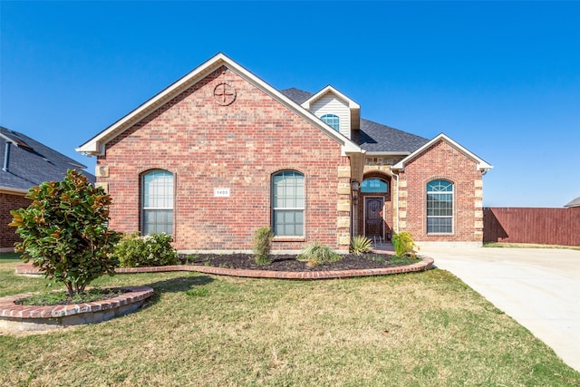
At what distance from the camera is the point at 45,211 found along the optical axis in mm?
5277

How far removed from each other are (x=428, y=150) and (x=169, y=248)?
13.1m

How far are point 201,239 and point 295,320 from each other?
6231mm

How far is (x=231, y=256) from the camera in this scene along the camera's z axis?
10.3m

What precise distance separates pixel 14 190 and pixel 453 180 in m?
20.2

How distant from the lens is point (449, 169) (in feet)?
55.0

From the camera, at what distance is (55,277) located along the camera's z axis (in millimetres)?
5492

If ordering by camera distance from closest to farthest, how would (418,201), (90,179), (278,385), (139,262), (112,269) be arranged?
(278,385)
(112,269)
(139,262)
(418,201)
(90,179)

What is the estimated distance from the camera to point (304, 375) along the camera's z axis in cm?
368

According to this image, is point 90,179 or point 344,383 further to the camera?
point 90,179

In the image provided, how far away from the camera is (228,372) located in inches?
147

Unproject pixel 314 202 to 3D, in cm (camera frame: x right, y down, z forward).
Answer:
(79, 29, 1080)

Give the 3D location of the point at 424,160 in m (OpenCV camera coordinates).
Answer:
(6.67, -1.62, 16.88)

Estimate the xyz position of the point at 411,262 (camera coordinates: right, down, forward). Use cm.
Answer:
(340, 192, 950)

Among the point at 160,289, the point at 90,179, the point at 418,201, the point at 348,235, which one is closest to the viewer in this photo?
the point at 160,289

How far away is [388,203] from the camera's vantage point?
18.6 meters

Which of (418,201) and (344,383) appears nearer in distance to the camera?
(344,383)

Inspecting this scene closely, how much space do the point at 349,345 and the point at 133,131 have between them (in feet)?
31.3

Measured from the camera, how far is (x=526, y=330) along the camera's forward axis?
5133 millimetres

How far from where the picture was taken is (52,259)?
5309mm

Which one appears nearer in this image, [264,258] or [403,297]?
[403,297]

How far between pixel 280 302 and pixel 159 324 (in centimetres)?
207

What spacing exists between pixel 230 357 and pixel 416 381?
2105 millimetres
